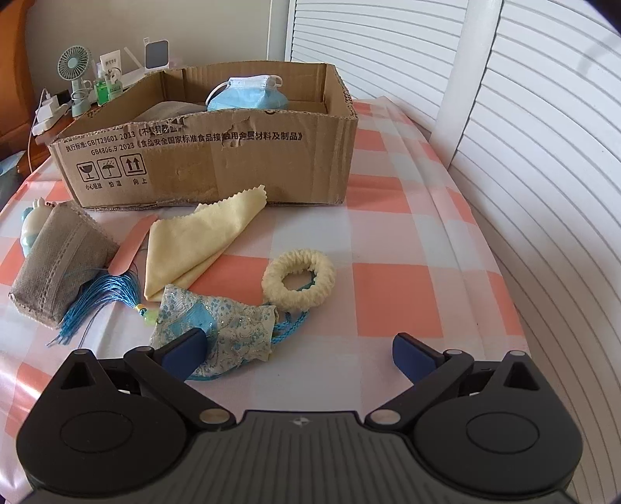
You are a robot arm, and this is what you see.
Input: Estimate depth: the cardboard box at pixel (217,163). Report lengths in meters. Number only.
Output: 0.190
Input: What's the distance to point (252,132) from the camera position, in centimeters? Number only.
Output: 17.3
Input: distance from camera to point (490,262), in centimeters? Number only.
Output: 20.2
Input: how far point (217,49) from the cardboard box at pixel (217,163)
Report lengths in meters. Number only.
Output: 0.886
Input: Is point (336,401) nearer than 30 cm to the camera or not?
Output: Yes
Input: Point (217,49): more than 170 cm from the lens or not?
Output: No
